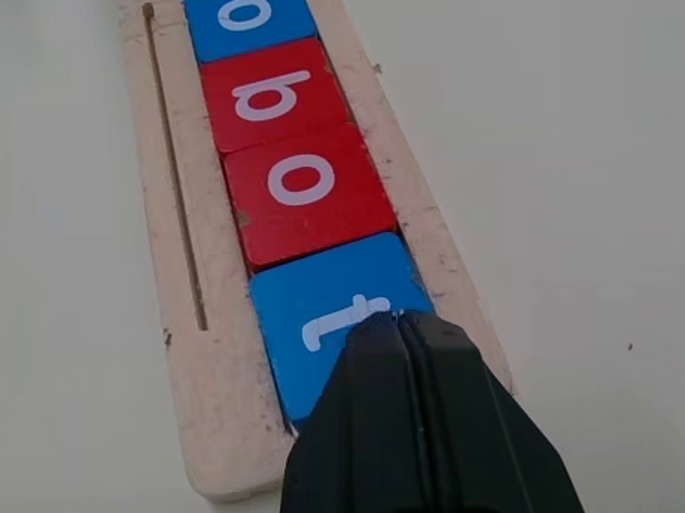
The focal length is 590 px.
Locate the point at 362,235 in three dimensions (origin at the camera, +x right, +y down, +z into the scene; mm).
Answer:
(4, -4, 118)

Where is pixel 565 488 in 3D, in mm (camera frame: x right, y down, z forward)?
(24, 25, 63)

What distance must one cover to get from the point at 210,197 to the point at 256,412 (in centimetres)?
4.9

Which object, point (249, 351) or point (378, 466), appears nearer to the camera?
point (378, 466)

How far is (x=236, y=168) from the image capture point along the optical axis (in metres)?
0.13

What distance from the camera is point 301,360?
4.16 inches

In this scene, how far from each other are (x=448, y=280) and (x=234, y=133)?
0.06 metres

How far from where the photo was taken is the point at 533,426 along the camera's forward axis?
0.07 meters

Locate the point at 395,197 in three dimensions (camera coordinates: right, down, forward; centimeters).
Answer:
(1.1, -1.3, 12.6)

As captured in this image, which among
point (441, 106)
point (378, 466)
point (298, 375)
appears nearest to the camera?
point (378, 466)

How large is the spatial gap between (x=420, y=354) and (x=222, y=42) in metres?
0.11

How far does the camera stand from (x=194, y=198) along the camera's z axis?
0.13 metres

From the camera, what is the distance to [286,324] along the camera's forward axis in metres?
0.11

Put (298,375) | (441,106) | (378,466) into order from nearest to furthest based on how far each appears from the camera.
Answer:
(378,466), (298,375), (441,106)

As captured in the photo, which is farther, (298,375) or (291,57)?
(291,57)

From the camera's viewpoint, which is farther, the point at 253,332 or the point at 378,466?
the point at 253,332

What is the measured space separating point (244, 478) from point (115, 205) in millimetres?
73

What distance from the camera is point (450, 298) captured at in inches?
4.49

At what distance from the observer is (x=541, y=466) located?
0.07m

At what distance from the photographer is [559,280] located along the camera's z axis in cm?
12.1

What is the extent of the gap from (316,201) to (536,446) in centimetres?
7.1

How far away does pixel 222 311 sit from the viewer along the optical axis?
0.378 ft

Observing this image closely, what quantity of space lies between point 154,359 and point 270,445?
3.3 centimetres
